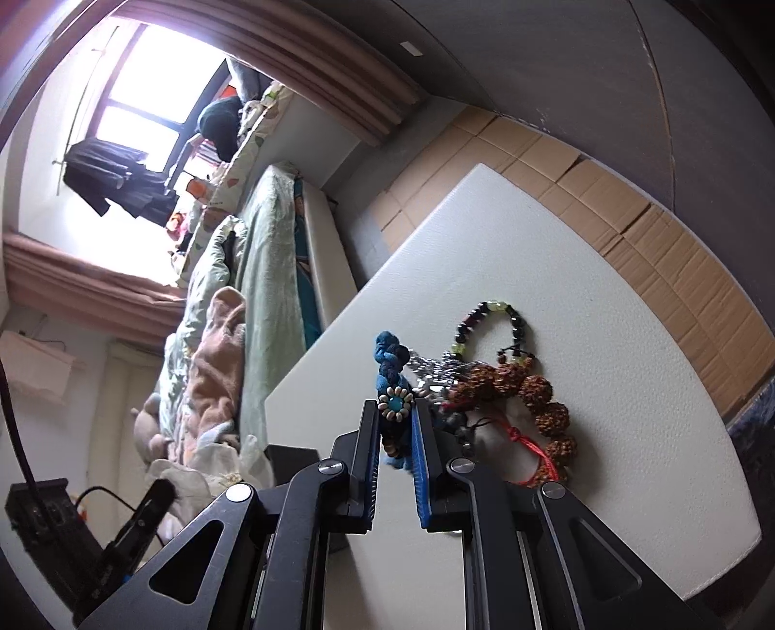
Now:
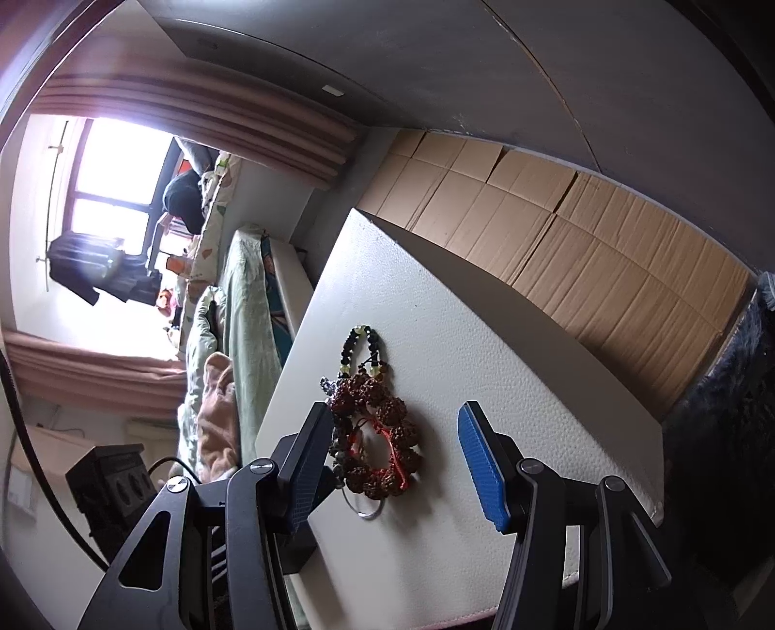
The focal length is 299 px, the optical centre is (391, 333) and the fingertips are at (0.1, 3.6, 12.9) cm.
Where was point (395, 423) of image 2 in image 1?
[560, 436]
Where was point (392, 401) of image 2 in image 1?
[563, 408]
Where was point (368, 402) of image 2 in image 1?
[531, 404]
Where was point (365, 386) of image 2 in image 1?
[533, 384]
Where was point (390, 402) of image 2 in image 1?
[561, 410]
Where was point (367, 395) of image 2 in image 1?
[536, 396]
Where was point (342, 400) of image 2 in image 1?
[472, 392]
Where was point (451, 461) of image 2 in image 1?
[608, 485]
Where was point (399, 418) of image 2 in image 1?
[564, 430]
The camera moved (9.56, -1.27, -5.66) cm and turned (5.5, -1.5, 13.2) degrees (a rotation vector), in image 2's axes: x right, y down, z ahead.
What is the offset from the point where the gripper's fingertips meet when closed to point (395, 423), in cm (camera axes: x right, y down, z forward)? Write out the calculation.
Same point in image 1: (560, 436)
Lens distortion: too large to triangulate
Estimated depth ~ 17.7 cm
Right of the camera ~ 0.2 cm
Down from the camera ~ 5.5 cm
From the fingertips = (right, down, depth) - fingertips = (0.2, 5.5, 17.7) - (0.1, 3.6, 12.9) = (0.1, 1.9, 4.8) cm
Would closing now pinch that exact spot? no
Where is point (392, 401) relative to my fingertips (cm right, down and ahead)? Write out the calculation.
Same point in image 1: (563, 408)
Lens distortion: too large to triangulate
Estimated depth ~ 17.9 cm
Right of the camera = (x - centre x) * depth / focal length = (392 - 391) * 17.9 / 299 = 0.1 cm
Down from the camera = (y - centre y) * depth / focal length = (401 - 333) * 17.9 / 299 = 4.1 cm
From the fingertips = (right, down, depth) - fingertips = (0.1, 4.1, 17.9) - (0.1, 3.6, 12.9) = (0.0, 0.5, 5.0) cm
Would closing now pinch that exact spot? no
